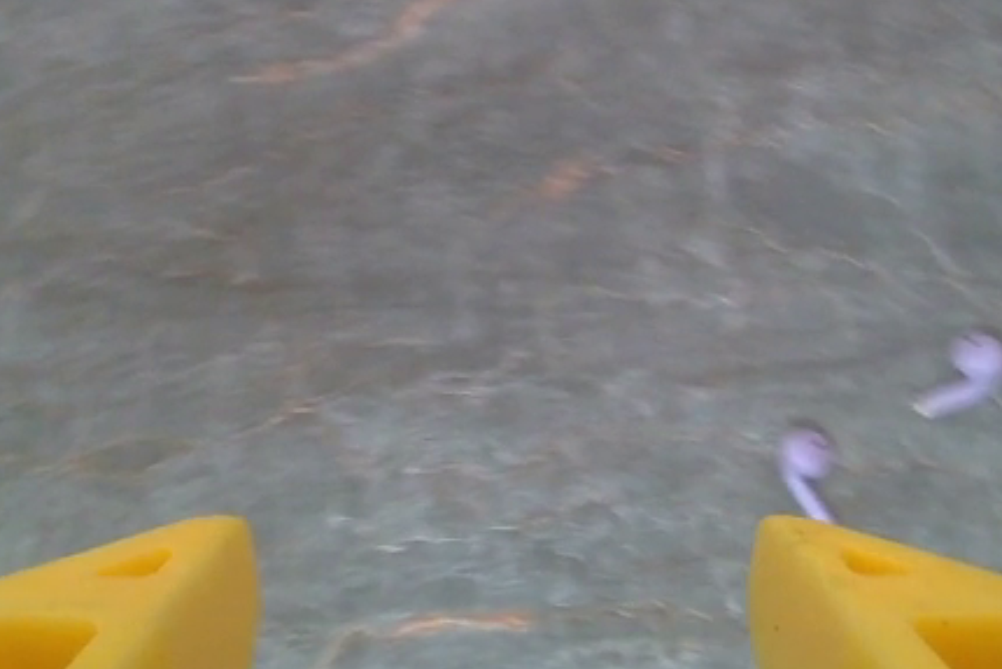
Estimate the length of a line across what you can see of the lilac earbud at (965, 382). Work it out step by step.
Real size ≈ 3.1 cm
Opposite edges: (945, 416), (995, 334)
Size in the image = √((995 - 945)² + (416 - 334)²) = 96 px
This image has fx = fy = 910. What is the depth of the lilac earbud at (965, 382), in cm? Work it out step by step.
Depth = focal length · real size / size in the image = 910 · 3.1 / 96 = 29.4 cm
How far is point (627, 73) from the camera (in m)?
0.37
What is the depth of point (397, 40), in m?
0.42
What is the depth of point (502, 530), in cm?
34.3
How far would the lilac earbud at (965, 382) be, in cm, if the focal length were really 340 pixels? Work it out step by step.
Depth = focal length · real size / size in the image = 340 · 3.1 / 96 = 11.0 cm
